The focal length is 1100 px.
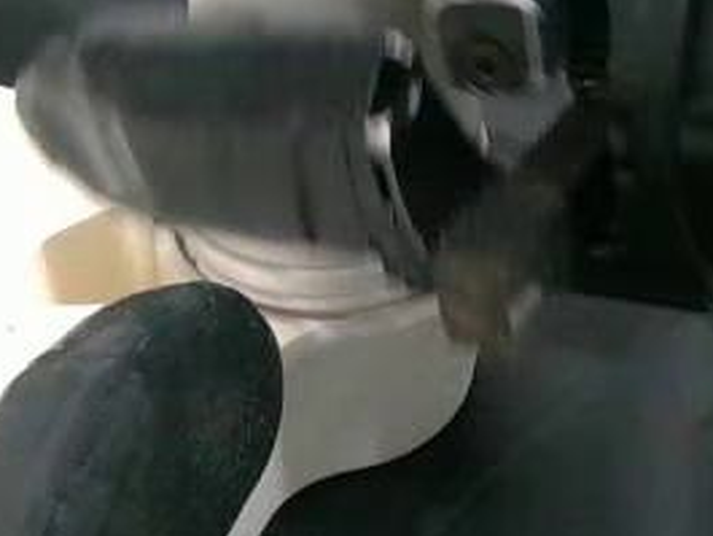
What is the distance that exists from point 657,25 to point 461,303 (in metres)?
0.033

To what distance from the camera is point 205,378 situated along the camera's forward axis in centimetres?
8.5

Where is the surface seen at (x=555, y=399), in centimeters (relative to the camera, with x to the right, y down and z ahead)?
(3.4, 2.2, 18.5)

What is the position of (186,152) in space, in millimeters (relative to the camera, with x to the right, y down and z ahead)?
(-18, -12, 119)

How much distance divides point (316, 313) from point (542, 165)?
0.044m

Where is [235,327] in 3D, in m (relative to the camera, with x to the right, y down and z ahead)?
(-0.010, 0.005, 0.096)

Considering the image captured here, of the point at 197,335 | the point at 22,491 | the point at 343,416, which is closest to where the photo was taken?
the point at 22,491

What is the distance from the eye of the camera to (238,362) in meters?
0.094

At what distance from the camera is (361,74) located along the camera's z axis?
107mm

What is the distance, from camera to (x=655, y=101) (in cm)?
10.7

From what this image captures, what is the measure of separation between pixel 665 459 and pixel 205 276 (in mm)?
82

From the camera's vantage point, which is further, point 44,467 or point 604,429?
point 604,429

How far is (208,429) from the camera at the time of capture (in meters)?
0.084

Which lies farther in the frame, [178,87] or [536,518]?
[536,518]

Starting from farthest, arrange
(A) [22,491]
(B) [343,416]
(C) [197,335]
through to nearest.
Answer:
(B) [343,416], (C) [197,335], (A) [22,491]

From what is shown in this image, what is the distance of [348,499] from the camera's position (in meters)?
0.169

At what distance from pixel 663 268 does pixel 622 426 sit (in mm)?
73

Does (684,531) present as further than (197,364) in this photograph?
Yes

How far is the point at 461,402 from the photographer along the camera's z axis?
182 mm

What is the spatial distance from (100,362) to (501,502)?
10.5cm

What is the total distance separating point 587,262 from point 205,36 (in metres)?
0.048

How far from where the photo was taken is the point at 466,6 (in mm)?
103

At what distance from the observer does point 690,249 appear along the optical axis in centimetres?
11.2
